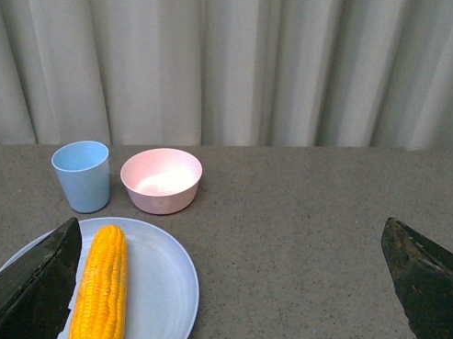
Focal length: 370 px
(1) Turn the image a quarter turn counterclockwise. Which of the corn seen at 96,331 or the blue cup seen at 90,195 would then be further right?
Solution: The corn.
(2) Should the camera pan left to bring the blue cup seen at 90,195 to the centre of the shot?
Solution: Yes.
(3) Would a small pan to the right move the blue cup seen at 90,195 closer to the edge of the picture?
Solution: Yes.
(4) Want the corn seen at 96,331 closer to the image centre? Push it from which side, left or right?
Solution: Left.
